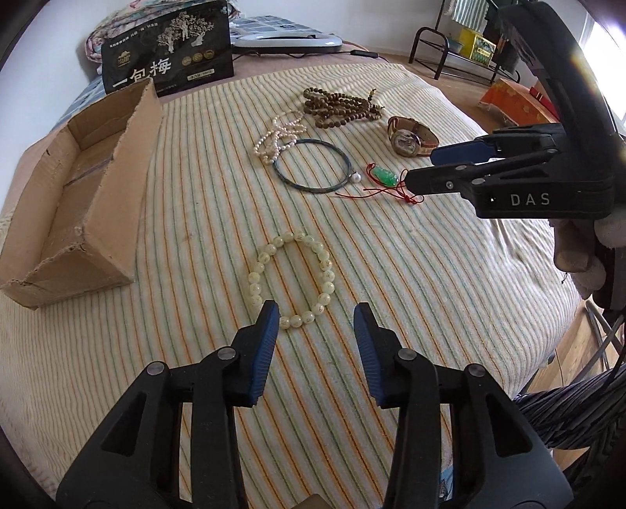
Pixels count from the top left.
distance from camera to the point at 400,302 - 6.0 inches.
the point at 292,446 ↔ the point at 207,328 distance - 3.5 inches.
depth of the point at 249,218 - 6.9 inches.
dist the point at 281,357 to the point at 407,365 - 3.4 inches.
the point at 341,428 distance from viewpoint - 4.4 inches.
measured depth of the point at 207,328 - 5.3 inches.
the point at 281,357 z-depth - 5.2 inches.
